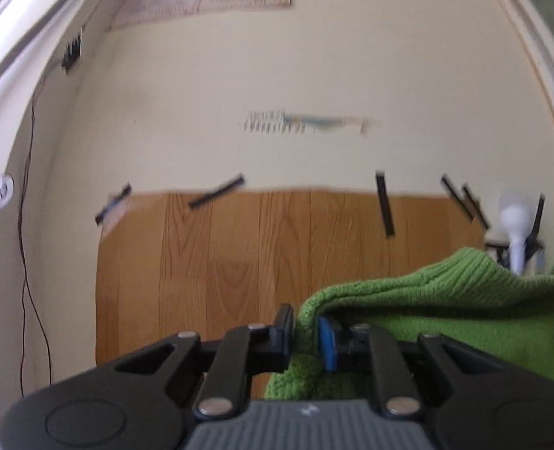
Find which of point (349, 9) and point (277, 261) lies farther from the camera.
Farther: point (349, 9)
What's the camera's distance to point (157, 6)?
That's 72.3cm.
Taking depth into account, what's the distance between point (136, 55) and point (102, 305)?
roughly 59.6cm
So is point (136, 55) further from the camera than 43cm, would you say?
Yes.
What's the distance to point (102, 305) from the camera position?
Estimated at 52.2cm.
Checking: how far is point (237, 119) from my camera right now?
It's roughly 59.0cm from the lens.
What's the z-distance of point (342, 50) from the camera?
Roughly 63.0cm from the viewpoint.
